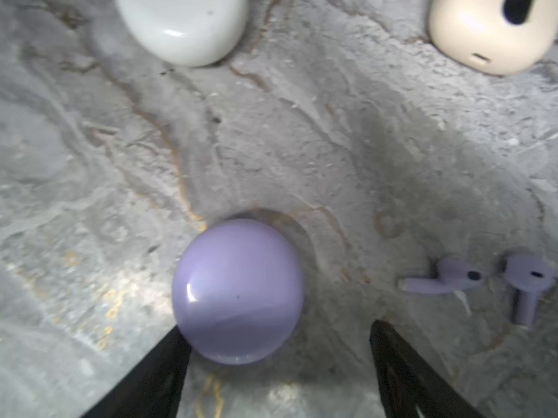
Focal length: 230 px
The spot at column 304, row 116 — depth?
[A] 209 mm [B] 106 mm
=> B
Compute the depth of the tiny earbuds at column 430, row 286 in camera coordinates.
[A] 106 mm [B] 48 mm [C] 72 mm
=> A
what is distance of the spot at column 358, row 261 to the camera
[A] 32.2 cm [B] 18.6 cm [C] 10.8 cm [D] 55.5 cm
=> C
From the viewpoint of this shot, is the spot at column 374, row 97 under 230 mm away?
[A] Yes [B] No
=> A
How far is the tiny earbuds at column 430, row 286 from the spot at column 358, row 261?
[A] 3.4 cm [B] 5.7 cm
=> A
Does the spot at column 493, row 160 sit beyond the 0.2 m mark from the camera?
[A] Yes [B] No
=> B
